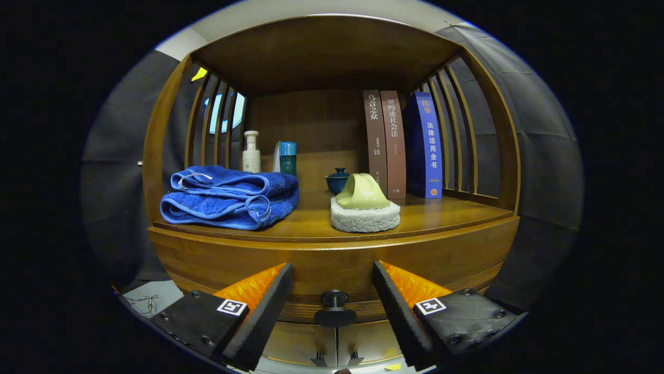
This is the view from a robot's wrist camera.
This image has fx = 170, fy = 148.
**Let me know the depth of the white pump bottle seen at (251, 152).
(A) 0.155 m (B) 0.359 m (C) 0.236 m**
(B) 0.359 m

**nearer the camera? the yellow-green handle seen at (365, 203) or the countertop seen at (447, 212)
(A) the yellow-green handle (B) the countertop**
(A) the yellow-green handle

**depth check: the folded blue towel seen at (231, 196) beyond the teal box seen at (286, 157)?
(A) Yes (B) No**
(B) No

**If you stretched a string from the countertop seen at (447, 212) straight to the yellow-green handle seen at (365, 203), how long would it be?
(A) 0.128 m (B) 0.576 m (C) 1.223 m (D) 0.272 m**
(A) 0.128 m

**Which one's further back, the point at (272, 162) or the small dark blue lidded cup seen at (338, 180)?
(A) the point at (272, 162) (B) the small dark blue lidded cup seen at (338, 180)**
(A) the point at (272, 162)

